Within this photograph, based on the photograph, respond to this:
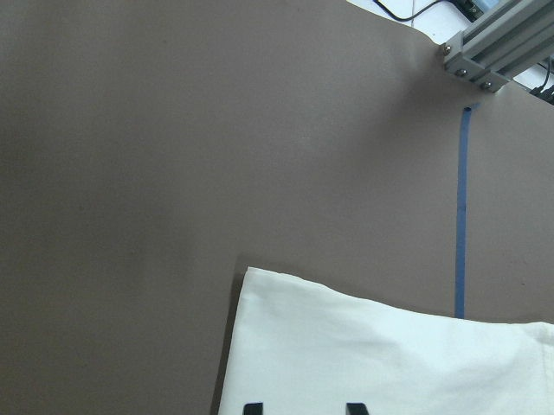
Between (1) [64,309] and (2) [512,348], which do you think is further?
(2) [512,348]

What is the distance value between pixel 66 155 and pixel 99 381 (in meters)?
0.135

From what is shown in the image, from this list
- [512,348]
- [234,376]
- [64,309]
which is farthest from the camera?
[512,348]

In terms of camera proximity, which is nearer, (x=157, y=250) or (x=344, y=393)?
(x=157, y=250)

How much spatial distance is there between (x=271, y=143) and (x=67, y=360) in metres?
0.191

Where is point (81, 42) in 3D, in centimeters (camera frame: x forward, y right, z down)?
(26.8, -13.0, -11.2)

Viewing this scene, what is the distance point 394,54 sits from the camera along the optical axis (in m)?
0.374

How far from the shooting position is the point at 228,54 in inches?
12.11

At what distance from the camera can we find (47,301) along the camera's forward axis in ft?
0.733

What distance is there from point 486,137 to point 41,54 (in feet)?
1.254

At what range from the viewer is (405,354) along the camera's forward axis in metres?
0.298

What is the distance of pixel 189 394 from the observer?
0.781ft

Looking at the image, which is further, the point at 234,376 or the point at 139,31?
the point at 139,31

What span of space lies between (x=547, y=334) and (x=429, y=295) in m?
0.133

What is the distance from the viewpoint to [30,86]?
0.248 m

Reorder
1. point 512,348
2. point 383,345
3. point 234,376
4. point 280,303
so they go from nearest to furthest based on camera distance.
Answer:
1. point 234,376
2. point 280,303
3. point 383,345
4. point 512,348

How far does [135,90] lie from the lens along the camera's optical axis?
273 mm

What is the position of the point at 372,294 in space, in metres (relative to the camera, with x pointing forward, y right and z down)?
(0.302, 0.071, 0.063)

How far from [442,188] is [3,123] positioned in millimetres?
332

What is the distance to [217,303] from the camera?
0.846 ft

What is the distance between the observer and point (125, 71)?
0.899ft

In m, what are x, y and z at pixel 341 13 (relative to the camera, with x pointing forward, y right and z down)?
(0.363, 0.058, -0.177)

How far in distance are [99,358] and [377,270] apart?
199mm
